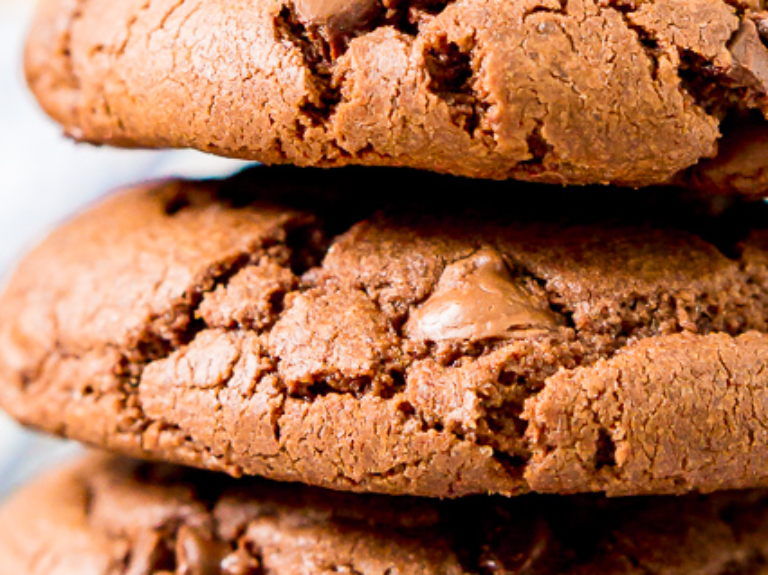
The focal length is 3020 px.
Need to know how long the chocolate chip @ column 478, row 303 is before moving on. I need it in mm. Leave out the unit. 11
i need the depth for the chocolate chip @ column 478, row 303
I need it in mm. Leave out the unit. 247
